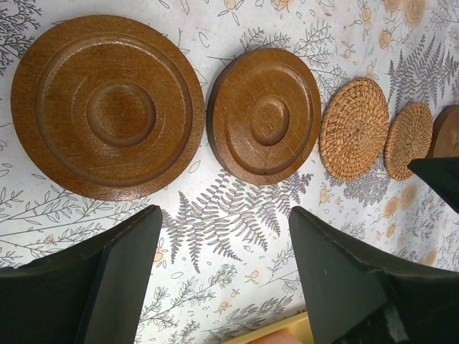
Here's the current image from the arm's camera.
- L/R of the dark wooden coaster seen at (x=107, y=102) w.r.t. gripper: left
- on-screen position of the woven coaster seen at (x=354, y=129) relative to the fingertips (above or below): above
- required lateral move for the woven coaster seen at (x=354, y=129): right
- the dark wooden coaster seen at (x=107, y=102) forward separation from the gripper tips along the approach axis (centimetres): 5.9
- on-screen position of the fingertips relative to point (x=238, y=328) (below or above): above
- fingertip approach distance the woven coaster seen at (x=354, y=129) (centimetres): 13.9
